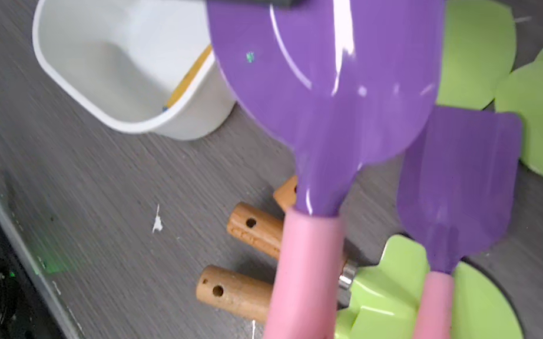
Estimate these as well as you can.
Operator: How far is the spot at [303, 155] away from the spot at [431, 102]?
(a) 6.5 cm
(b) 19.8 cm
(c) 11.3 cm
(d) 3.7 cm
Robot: d
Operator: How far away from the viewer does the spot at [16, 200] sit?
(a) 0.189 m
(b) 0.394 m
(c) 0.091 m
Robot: b
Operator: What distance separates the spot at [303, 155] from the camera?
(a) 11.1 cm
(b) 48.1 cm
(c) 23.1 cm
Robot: a
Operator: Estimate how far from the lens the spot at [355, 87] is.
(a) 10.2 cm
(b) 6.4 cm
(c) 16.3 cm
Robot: a
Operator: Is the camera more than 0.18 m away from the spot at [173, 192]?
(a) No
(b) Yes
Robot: b
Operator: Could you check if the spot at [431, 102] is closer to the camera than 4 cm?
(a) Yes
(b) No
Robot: b
